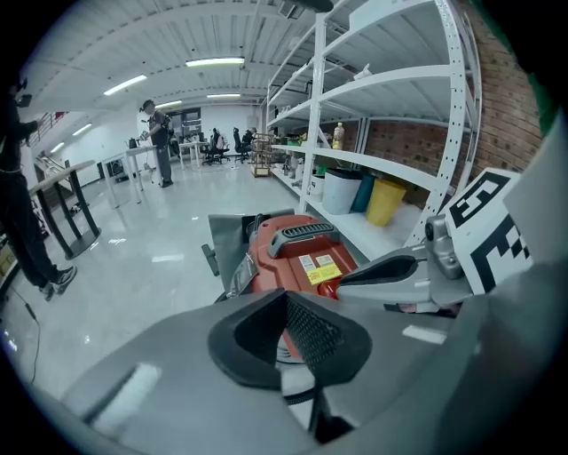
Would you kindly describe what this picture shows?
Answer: A wide-angle view from a gripper shows a bright indoor workspace with a piece of equipment close by, tall metal shelving on the right, and people standing near tables on the left.
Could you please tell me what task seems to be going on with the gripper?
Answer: Handling a piece of equipment
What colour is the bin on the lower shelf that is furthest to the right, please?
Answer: The bin furthest to the right is yellow.
Camera-to-spot seen at [298, 254] range?
Answer: The camera is 0.23 m from the spot seen at [298, 254].
